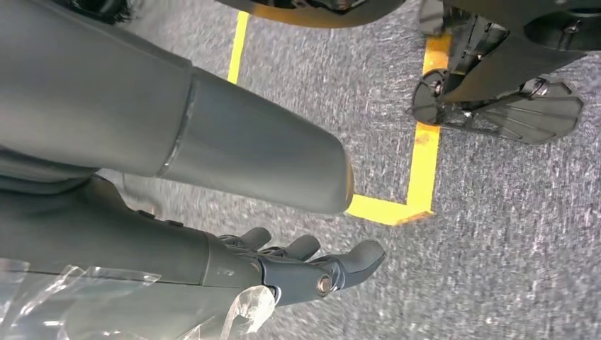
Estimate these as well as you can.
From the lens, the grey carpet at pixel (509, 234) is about 18.8 cm away.
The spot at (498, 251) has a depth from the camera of 19.1 cm.
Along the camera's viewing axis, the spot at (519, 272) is 18.4 cm out.
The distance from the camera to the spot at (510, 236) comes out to 18.8 cm.
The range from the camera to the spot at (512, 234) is 18.8 cm.
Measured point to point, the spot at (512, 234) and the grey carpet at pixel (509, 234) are 0.1 cm apart.
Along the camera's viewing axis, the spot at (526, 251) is 18.3 cm out.
